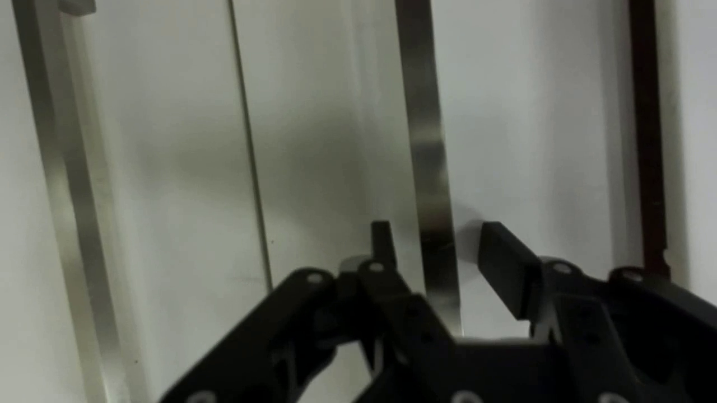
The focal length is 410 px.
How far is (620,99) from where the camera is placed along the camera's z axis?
15.2 centimetres

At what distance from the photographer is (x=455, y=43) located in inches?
6.47

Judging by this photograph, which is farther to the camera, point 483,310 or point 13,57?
point 13,57

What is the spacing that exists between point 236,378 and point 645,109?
16.0cm

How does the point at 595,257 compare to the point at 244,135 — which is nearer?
the point at 595,257

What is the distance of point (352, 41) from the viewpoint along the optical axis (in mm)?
176

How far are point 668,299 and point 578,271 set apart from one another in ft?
0.075

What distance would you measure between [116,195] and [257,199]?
3.17 inches

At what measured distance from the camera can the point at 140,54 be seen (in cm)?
20.5

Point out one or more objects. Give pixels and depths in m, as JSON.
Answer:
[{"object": "slim silver bar handle", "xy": [420, 101], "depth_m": 0.143}, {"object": "drawer", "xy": [504, 128], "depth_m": 0.163}]

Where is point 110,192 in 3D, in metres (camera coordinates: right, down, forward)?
(-0.131, -0.006, 0.215)

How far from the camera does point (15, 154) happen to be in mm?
229

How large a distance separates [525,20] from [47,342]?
29.7 cm

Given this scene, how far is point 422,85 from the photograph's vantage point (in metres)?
0.142

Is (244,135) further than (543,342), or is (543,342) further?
(244,135)

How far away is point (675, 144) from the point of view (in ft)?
0.443

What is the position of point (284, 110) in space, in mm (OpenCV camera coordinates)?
(-35, -42, 188)

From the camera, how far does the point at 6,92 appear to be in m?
0.226
